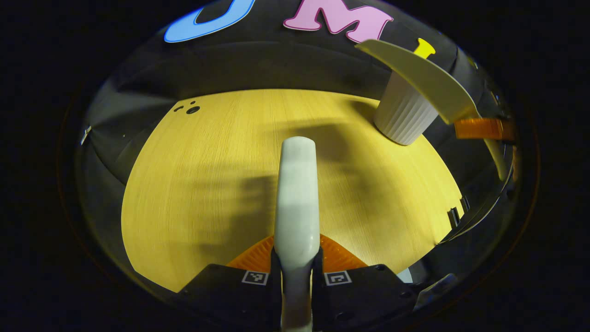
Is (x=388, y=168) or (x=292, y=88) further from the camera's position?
(x=292, y=88)

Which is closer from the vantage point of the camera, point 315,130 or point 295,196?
point 295,196

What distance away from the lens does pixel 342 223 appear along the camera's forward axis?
9.39 inches

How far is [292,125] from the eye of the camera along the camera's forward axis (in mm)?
389

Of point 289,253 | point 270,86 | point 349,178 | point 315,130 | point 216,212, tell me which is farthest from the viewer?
point 270,86

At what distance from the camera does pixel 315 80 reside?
50.6cm

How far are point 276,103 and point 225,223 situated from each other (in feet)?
1.419

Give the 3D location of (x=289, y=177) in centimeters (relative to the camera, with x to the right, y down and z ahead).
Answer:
(-0.5, 0.9, 13.0)

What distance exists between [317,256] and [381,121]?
498mm

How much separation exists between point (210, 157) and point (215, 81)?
401 millimetres

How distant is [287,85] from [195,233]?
2.078 ft

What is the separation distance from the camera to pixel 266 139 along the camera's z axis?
0.345m

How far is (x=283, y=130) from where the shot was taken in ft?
1.218

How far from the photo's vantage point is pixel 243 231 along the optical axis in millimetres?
212

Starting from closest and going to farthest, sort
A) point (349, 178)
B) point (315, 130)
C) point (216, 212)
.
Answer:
point (216, 212) → point (349, 178) → point (315, 130)

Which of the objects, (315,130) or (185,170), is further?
(315,130)

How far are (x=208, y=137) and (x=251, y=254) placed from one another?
349 mm

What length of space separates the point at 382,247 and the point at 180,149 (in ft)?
1.731

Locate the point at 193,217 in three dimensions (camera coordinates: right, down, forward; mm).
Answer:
(-185, 102, 208)

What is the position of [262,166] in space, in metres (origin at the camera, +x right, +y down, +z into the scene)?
(-0.067, -0.006, 0.296)

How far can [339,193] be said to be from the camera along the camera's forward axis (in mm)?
277

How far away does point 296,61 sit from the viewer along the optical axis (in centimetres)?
39.2

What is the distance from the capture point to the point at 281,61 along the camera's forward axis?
1.266 feet
